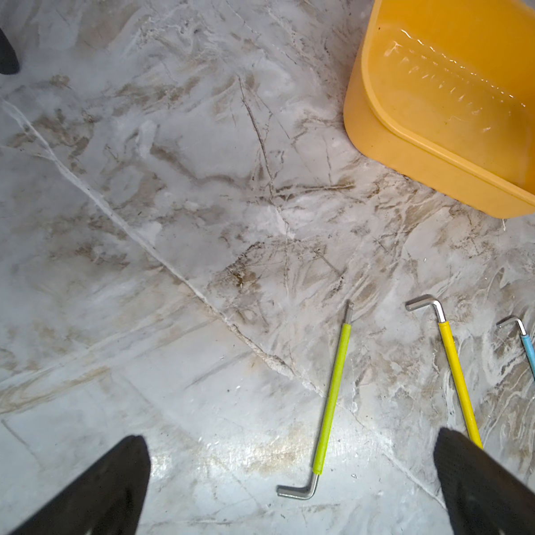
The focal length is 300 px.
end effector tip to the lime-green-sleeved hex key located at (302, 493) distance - 20.0 cm.
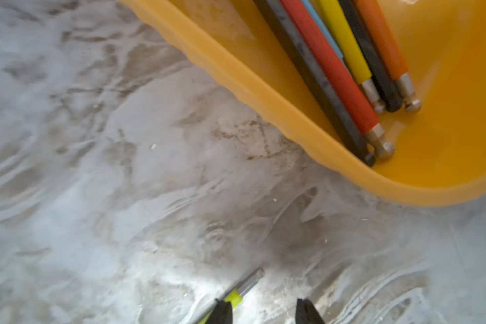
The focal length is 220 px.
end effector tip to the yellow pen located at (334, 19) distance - 14.2 cm.
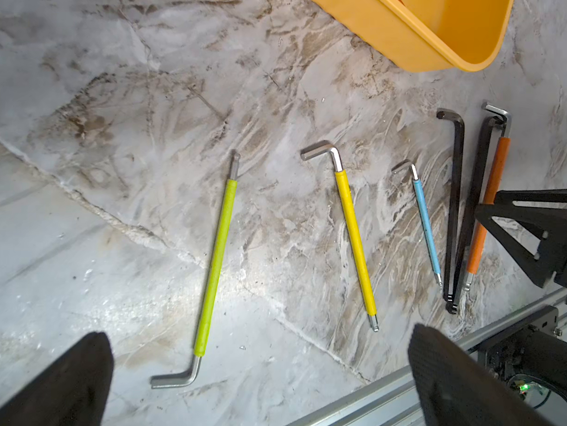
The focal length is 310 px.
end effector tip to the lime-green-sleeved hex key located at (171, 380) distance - 16.8 cm.
